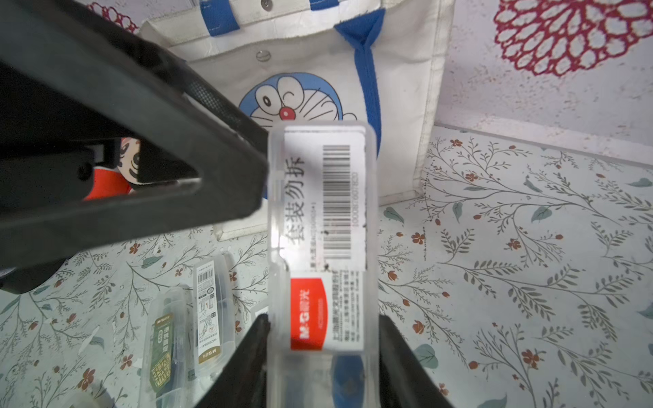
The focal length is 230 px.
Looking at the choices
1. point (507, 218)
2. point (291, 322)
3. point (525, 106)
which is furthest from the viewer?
point (525, 106)

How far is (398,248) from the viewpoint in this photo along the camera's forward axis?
0.298m

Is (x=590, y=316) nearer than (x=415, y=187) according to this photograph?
Yes

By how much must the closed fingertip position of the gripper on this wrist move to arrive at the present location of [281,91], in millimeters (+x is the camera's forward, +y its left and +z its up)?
(130, 42, 150)

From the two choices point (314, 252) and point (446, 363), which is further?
point (446, 363)

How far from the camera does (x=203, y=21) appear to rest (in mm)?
290

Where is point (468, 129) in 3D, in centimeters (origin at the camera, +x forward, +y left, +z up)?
(41.4, -26.4, 12.0)

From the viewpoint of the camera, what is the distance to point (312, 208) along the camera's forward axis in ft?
0.241

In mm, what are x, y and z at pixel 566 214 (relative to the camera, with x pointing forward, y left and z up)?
(288, -307, -17)

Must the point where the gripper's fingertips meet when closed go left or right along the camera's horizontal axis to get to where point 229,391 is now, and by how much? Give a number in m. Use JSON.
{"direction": "left", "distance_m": 0.022}

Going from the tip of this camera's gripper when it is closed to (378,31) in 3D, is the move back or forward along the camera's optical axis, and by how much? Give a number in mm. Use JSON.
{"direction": "forward", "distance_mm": 78}

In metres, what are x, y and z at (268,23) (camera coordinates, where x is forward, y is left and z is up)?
(0.325, 0.079, 0.234)

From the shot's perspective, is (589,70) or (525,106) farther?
(525,106)

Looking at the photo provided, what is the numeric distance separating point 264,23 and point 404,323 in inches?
15.88

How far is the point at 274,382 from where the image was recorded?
67 millimetres

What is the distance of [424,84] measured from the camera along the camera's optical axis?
0.239 meters

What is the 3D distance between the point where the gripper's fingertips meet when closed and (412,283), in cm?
20.6

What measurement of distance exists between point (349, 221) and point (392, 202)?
283 millimetres

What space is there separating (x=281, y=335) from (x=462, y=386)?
0.746ft

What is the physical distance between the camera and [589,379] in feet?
0.646

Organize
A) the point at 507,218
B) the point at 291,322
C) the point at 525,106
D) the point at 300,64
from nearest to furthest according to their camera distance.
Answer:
the point at 291,322, the point at 300,64, the point at 507,218, the point at 525,106

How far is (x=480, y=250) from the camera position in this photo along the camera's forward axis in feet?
0.913

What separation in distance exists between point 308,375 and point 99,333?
1.248 ft

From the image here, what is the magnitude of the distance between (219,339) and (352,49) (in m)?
0.302

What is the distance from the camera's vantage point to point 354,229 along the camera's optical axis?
0.242ft

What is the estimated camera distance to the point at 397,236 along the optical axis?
1.008 ft

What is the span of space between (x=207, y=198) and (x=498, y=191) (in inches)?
15.08
